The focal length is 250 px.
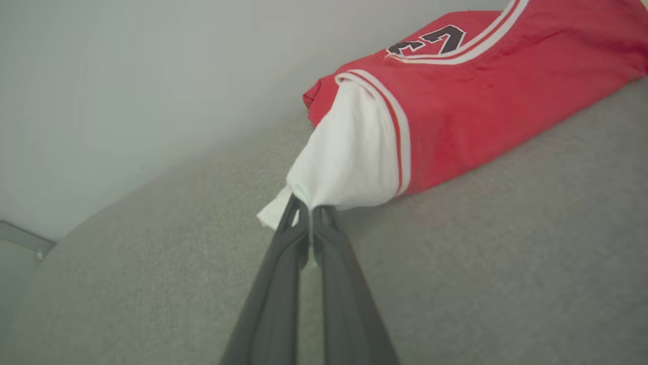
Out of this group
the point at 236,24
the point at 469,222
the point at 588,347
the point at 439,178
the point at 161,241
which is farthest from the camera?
the point at 236,24

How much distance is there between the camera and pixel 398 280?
0.15 metres

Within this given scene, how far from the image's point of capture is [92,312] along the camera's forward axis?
20.1 cm

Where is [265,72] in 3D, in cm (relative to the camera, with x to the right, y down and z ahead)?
(-9.9, -17.0, 40.7)

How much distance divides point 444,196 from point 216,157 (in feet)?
0.83

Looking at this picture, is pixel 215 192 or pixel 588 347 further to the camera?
pixel 215 192

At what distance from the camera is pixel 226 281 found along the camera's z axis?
0.601ft

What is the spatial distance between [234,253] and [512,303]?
188mm

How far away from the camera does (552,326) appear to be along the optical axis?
4.79 inches

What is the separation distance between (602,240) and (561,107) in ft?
0.39

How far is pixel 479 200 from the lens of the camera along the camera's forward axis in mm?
174

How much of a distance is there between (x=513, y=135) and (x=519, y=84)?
2.07 inches

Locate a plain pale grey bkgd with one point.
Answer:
(126, 76)

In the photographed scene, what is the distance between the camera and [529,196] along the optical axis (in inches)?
6.53

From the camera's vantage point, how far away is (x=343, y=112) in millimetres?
136

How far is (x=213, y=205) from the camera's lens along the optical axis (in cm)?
24.1

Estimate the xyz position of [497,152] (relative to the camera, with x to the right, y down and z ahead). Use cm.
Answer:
(13.7, -1.8, 19.5)

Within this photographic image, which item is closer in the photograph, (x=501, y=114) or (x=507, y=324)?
(x=507, y=324)
